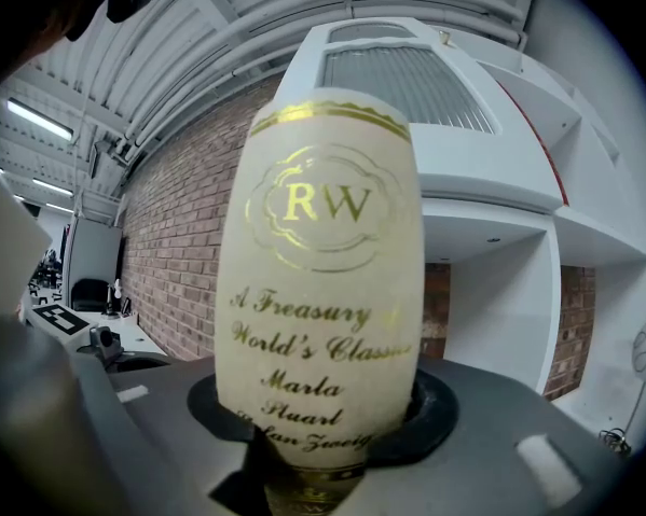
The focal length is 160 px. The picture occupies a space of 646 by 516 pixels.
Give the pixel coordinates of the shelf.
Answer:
(482,177)

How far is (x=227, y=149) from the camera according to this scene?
2.186 ft

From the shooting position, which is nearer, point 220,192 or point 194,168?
point 220,192

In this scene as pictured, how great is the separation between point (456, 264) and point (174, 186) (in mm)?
1403

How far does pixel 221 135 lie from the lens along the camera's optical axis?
715mm

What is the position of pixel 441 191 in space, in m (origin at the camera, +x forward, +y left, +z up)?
(0.103, -0.090, 0.051)

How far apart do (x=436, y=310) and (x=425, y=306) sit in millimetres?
31

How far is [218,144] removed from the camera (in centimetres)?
70.2

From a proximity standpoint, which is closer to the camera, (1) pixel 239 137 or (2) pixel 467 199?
(2) pixel 467 199

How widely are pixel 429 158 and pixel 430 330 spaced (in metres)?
0.398

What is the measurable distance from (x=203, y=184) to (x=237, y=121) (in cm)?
42.5

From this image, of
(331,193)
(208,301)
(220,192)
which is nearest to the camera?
(331,193)

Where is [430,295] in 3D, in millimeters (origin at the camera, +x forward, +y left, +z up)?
(356, -266, -92)

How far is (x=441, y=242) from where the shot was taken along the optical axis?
0.164 metres

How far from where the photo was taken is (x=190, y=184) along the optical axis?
0.712 metres

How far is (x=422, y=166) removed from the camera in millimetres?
98

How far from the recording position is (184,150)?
2.778ft

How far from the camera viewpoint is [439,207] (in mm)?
106
